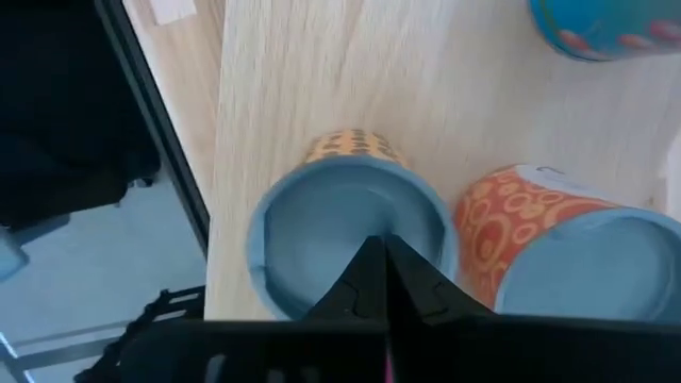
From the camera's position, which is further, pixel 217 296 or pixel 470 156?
pixel 217 296

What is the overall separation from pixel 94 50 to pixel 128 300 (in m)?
1.126

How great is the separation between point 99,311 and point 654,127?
1.684 metres

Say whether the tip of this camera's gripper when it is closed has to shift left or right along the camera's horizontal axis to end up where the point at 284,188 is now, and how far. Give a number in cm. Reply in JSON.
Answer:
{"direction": "left", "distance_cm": 3.0}

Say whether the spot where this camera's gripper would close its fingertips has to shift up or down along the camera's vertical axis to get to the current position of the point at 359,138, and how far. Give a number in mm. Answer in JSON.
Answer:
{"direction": "up", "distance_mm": 40}

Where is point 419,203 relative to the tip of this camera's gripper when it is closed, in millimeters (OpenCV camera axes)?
(14, -15, 9)

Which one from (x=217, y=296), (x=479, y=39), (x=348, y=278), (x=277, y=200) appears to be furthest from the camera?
(x=217, y=296)

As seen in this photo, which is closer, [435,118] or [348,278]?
[348,278]

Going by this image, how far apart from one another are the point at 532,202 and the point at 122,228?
4.641 feet

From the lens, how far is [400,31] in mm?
137

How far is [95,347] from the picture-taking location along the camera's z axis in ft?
4.502

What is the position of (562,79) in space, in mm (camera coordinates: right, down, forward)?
(88, -47, 140)

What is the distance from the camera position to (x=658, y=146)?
148 mm

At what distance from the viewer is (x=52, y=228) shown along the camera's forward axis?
68.5 centimetres

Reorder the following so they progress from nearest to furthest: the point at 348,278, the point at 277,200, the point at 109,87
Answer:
1. the point at 348,278
2. the point at 277,200
3. the point at 109,87

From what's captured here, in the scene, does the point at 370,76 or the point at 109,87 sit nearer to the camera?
the point at 370,76

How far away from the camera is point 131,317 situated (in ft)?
4.350

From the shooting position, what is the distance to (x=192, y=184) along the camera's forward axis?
31.1 centimetres

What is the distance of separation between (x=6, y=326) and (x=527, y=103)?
1.974 metres

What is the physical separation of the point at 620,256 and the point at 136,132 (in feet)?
2.188

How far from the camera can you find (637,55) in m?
0.111

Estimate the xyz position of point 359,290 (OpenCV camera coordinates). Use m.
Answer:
(0.002, 0.019, 0.068)

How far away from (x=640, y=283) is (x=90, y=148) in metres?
0.693

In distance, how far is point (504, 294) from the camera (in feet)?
0.364

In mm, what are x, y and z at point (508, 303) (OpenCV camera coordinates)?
(54, 37, 116)

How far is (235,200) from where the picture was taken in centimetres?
15.9

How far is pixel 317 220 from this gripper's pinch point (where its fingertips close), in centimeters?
2.5
